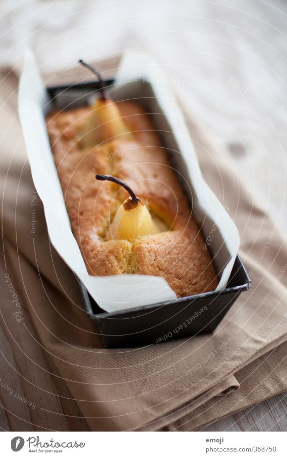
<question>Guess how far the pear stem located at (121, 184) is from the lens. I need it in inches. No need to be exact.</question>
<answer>Roughly 16 inches from the viewpoint.</answer>
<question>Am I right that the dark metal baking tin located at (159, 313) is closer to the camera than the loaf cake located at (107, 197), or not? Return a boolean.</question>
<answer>True</answer>
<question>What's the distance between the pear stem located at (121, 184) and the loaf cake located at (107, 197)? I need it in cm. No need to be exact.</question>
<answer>Close to 5 centimetres.</answer>
